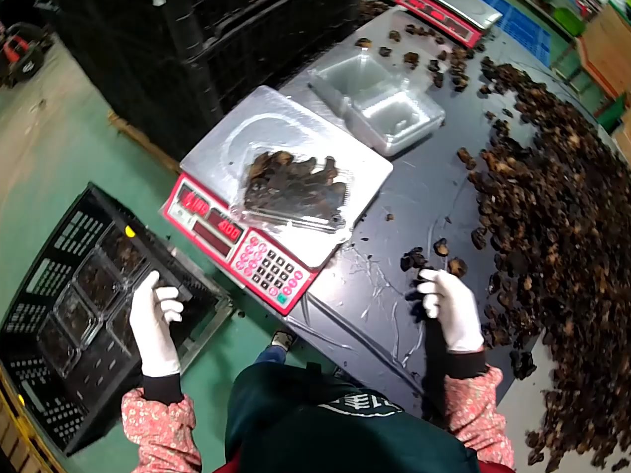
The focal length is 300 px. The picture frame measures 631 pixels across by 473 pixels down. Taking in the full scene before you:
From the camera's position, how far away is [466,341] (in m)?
0.39

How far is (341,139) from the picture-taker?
19.11 inches

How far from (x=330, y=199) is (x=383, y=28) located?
647mm

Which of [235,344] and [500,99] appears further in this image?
[235,344]

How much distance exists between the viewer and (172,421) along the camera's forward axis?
0.32 metres

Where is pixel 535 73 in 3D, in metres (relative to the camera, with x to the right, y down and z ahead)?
(0.776, -0.580, 0.738)

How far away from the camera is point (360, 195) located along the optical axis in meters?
0.46

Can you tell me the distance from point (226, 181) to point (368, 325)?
0.34 meters

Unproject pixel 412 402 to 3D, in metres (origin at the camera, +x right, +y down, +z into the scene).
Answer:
(0.189, 0.311, 0.491)

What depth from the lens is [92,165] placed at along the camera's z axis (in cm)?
142.4

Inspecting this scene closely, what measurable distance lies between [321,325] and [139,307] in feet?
1.00

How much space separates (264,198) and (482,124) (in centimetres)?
60.1

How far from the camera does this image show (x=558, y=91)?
705mm

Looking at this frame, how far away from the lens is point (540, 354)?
1.700 ft

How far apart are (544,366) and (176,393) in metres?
0.75

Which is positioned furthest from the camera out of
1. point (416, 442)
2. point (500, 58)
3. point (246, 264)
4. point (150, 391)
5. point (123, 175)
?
point (123, 175)

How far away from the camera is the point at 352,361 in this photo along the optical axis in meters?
0.51

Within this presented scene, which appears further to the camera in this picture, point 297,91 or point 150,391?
point 297,91

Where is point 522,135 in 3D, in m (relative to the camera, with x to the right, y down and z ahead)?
(0.585, -0.289, 0.673)

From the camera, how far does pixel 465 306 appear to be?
16.28 inches

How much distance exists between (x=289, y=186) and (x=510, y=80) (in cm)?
76.2

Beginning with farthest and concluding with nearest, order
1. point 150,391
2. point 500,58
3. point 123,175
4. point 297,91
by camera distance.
point 123,175 → point 500,58 → point 297,91 → point 150,391

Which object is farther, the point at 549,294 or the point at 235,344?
the point at 235,344
